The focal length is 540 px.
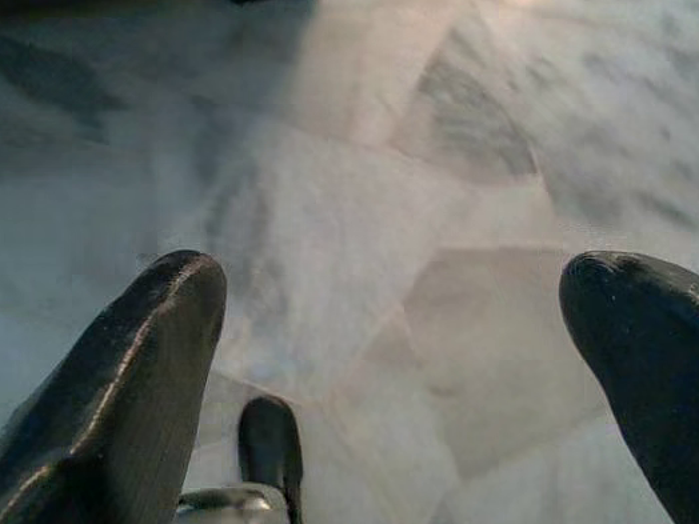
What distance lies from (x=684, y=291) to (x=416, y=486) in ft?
1.975

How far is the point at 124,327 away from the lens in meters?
0.069

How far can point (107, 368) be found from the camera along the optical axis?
62 millimetres

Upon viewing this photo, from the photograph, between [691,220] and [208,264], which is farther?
[691,220]

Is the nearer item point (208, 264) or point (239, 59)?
point (208, 264)

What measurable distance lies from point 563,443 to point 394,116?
447mm

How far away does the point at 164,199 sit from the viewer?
66.5 cm

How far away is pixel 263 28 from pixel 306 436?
54.3 centimetres

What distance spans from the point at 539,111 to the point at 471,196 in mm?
152

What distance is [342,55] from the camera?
0.708 meters

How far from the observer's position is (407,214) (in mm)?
672

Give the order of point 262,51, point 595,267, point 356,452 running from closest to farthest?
point 595,267
point 356,452
point 262,51

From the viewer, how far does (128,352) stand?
0.065 metres

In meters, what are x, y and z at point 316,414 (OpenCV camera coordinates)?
(-0.038, 0.177, 0.630)

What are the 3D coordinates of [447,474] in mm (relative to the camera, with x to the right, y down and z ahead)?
(112, 244, 626)

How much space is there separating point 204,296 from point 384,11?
71.9cm

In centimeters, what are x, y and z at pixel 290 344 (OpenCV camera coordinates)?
(-7.1, 9.8, 64.2)

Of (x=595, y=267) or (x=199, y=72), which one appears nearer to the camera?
(x=595, y=267)

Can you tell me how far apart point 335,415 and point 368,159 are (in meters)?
0.317

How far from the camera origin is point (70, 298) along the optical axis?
0.640m

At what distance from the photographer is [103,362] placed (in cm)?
6.3

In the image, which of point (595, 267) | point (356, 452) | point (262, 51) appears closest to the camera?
point (595, 267)

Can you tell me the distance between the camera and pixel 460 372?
0.644m
